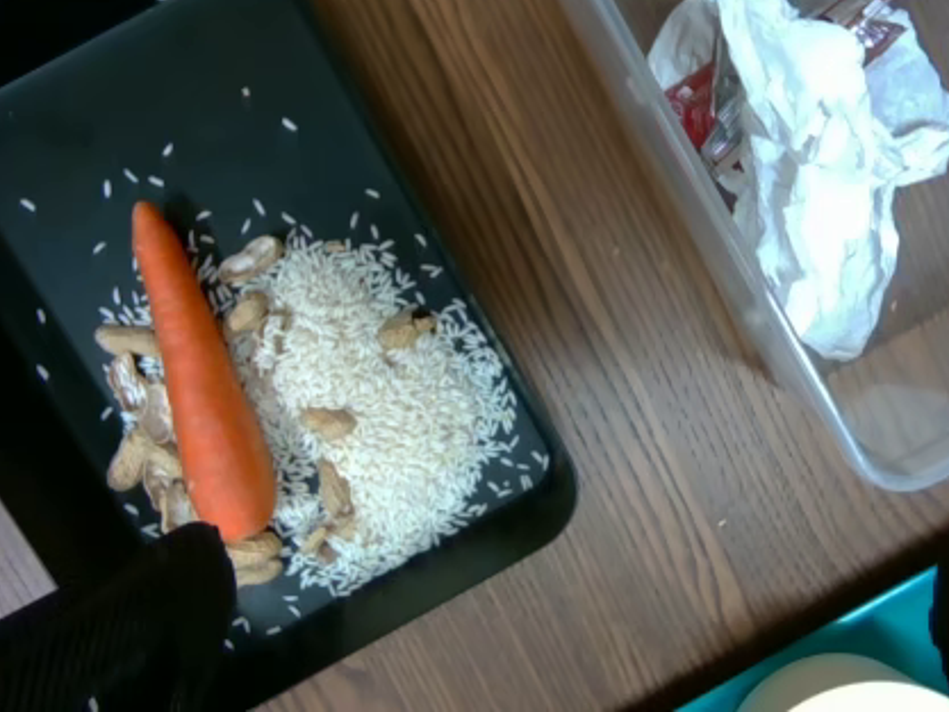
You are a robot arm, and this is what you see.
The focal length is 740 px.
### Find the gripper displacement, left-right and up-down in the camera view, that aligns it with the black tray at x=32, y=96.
About 21.9 centimeters to the left and 1.9 centimeters up.

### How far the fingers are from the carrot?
My estimate: 23.1 centimeters.

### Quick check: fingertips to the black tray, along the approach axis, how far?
The black tray: 22.5 centimeters.

